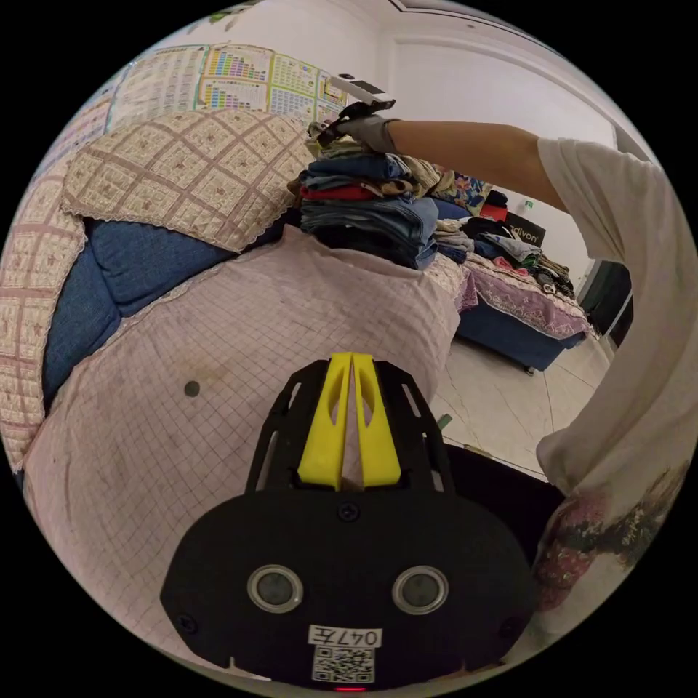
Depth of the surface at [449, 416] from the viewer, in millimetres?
Approximately 1195 millimetres.
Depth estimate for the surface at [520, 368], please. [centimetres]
It's roughly 155.3 centimetres from the lens.
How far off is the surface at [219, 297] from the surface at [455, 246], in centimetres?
Roughly 133.7 centimetres.
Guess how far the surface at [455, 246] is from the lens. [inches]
Around 44.2 inches.
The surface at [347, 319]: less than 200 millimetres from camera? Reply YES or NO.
NO
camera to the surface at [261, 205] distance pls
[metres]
It's roughly 0.724 metres from the lens.
